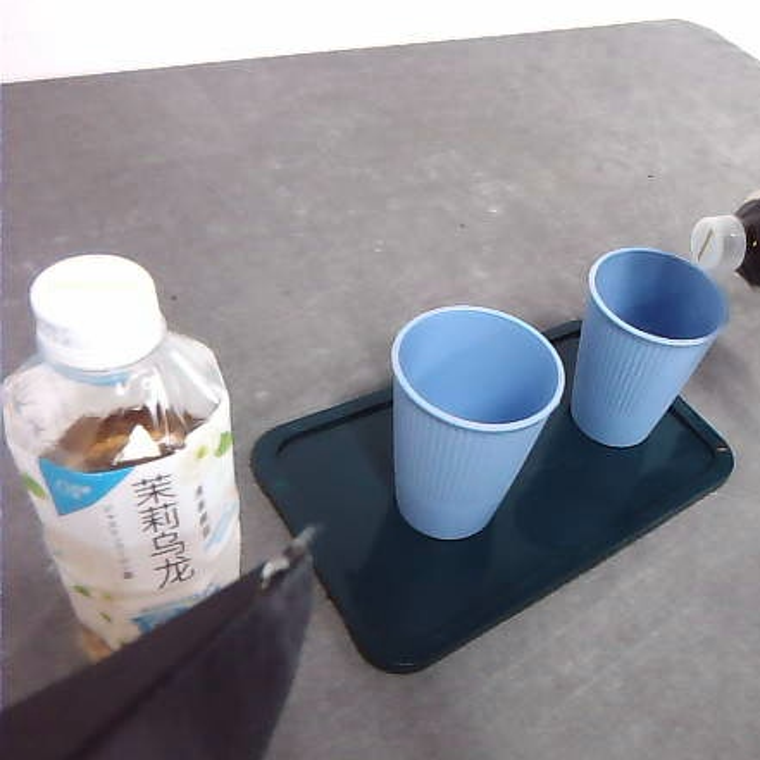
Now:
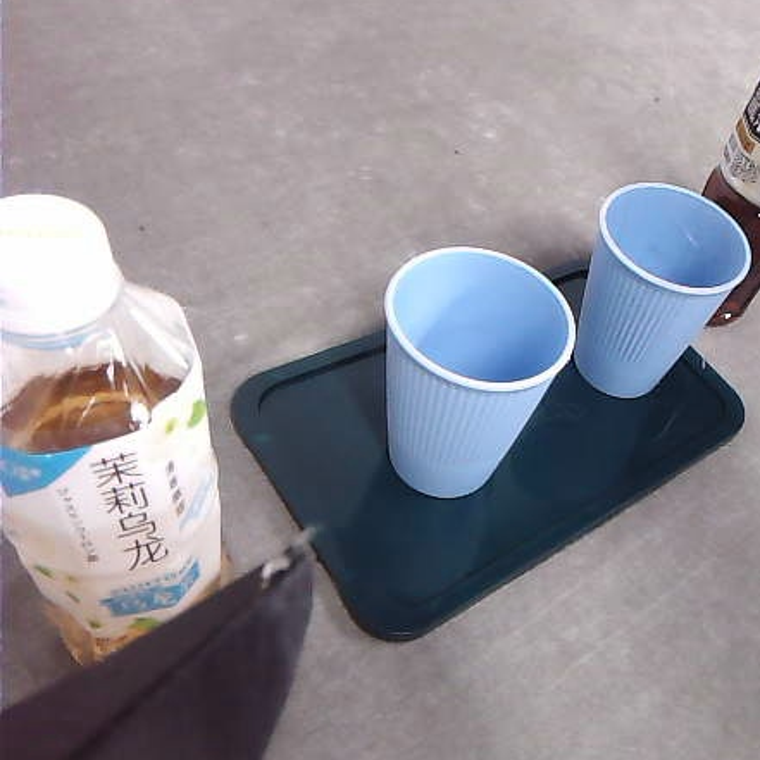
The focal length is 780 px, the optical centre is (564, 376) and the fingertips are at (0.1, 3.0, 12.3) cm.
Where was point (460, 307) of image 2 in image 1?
[460, 358]
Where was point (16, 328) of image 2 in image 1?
[73, 362]
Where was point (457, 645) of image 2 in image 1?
[458, 677]
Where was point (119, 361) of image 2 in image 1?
[160, 395]
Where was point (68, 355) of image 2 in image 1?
[116, 393]
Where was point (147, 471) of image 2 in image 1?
[179, 492]
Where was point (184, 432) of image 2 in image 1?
[212, 458]
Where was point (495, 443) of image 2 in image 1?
[494, 484]
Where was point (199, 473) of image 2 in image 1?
[223, 499]
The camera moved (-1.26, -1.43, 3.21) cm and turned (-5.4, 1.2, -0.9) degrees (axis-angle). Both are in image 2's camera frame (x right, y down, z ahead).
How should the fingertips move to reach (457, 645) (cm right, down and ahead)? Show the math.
In image 1: (458, 677)
Lens distortion: small
Corrected for the turn = (458, 677) rotated by (5.4, -1.2, 0.9) degrees = (441, 594)
Disparity in y = 594 - 645 = -51 px
Pixels from centre = 594 - 376 = 218 px
Depth = (focal length * move down - pixels from centre * move ahead) / disparity = (780 * (-1.43) - 218 * 3.21) / (-51) = (-1115.4 - 699.78) / (-51) = -1815.18 / (-51) = 35.6 cm
Right of the camera = (x - centre x) * depth / focal length = (457 - 564) * 35.6 / 780 = -4.9 cm
Down from the camera = (y - centre y) * depth / focal length = (645 - 376) * 35.6 / 780 = 12.3 cm
From the fingertips = (right, down, depth) - fingertips = (-4.9, 12.3, 35.6) - (0.1, 3.0, 12.3) = (-5.0, 9.3, 23.3) cm
Would the fingertips close on that exact spot? no
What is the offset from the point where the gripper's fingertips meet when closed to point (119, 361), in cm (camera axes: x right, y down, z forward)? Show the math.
In image 1: (160, 395)
Lens distortion: small
Corrected for the turn = (160, 395) rotated by (5.4, -1.2, 0.9) degrees = (138, 315)
Disparity in y = 315 - 361 = -46 px
Pixels from centre = 315 - 376 = -61 px
Depth = (focal length * move down - pixels from centre * move ahead) / disparity = (780 * (-1.43) - (-61) * 3.21) / (-46) = (-1115.4 - (-195.81)) / (-46) = -919.59 / (-46) = 20.0 cm
Right of the camera = (x - centre x) * depth / focal length = (119 - 564) * 20.0 / 780 = -11.4 cm
Down from the camera = (y - centre y) * depth / focal length = (361 - 376) * 20.0 / 780 = -0.4 cm
From the fingertips = (right, down, depth) - fingertips = (-11.4, -0.4, 20.0) - (0.1, 3.0, 12.3) = (-11.5, -3.4, 7.7) cm
Would the fingertips close on that exact spot? no
